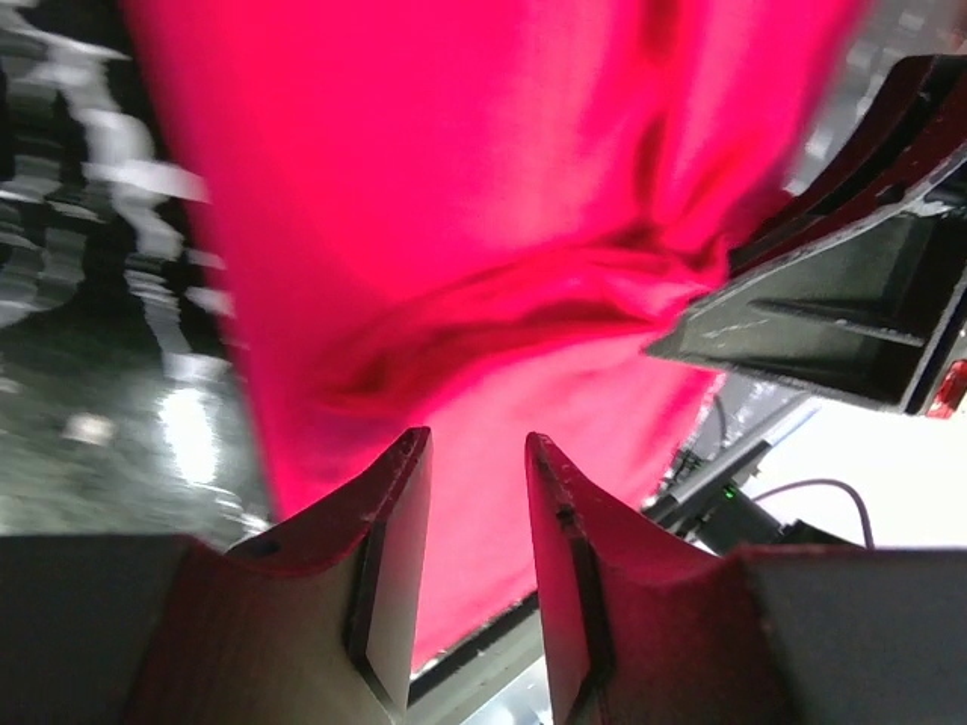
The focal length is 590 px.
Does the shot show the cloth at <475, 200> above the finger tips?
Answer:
yes
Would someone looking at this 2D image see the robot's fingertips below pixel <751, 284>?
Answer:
yes
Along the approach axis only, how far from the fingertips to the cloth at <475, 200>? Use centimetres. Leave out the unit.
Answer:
3.1
